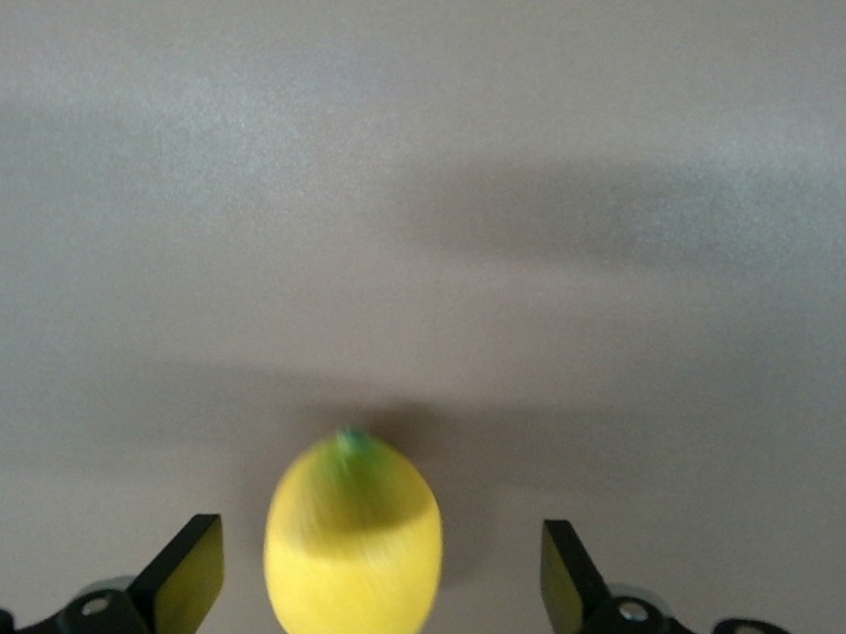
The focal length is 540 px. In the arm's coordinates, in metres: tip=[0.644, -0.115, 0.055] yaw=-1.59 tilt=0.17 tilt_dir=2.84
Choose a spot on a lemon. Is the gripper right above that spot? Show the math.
Lemon: pixel (352, 536)
Going straight down, the gripper lands at: (383, 545)
Gap right in the picture: about -0.008 m
Gap up in the picture: about 0.006 m
Picture right, in the arm's axes = (cos(yaw), sin(yaw)) = (cos(-1.59), sin(-1.59)) = (-0.019, -1.000)
Picture up, in the arm's axes = (-sin(yaw), cos(yaw)) = (1.000, -0.019)
Move = gap right * picture right + gap up * picture up = -0.008 * (-0.019, -1.000) + 0.006 * (1.000, -0.019) = (0.006, 0.008) m
New position = tip + move = (0.644, -0.115) + (0.006, 0.008) = (0.650, -0.107) m
Distance to move = sqrt(0.006^2 + 0.008^2) = 0.010 m
Lined up (within 0.02 m)? 0.010 < 0.02, so yes
